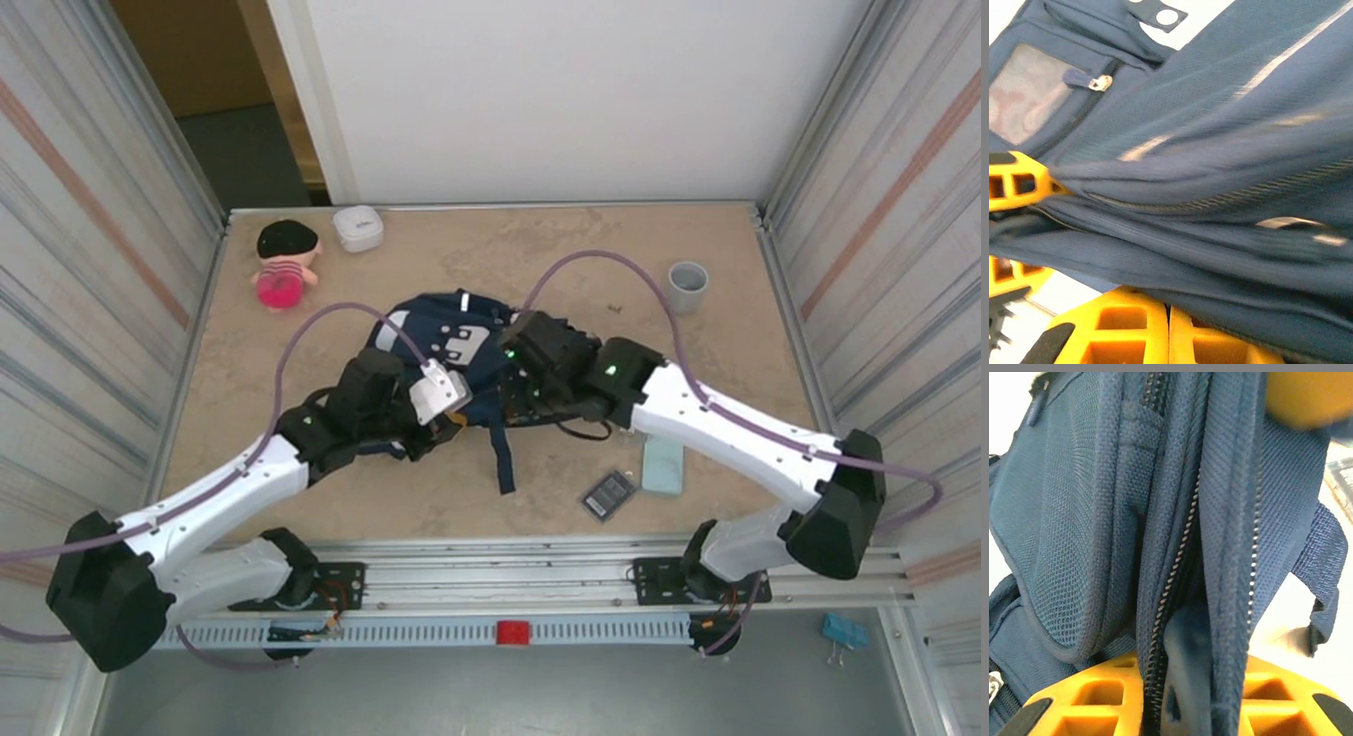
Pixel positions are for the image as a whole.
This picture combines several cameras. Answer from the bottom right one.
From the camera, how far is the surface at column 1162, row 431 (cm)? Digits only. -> 6.4
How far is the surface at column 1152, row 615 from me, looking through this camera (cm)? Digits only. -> 6.8
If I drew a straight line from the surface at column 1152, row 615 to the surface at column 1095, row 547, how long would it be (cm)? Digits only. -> 2.1
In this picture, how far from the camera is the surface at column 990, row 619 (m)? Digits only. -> 0.169
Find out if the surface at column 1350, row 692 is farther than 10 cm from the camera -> Yes.
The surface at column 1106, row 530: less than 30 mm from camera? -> No.
